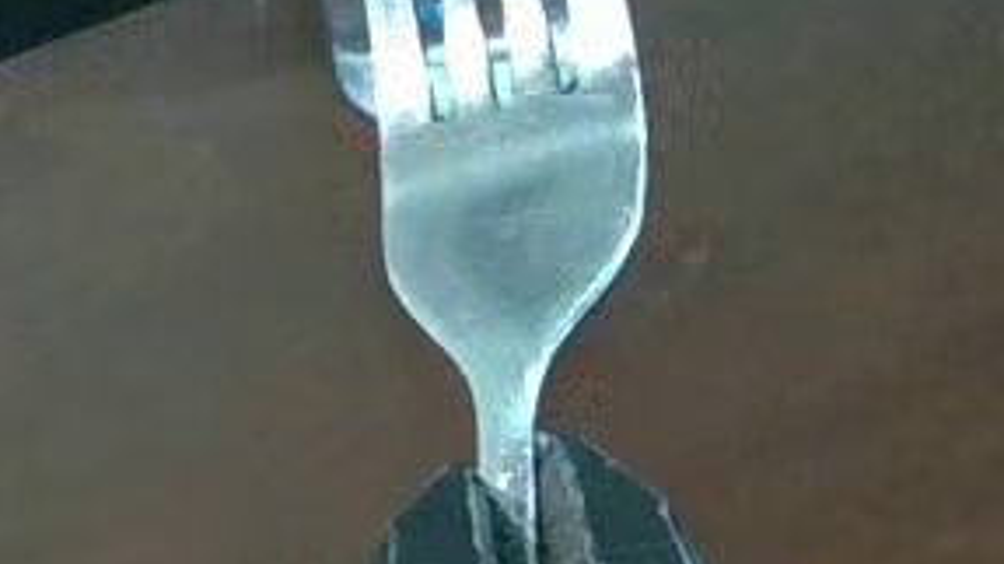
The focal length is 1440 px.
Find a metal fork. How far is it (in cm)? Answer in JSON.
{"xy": [515, 124], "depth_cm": 13.6}
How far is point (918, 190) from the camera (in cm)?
33.9
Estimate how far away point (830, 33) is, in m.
0.40
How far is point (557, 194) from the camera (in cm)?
13.1
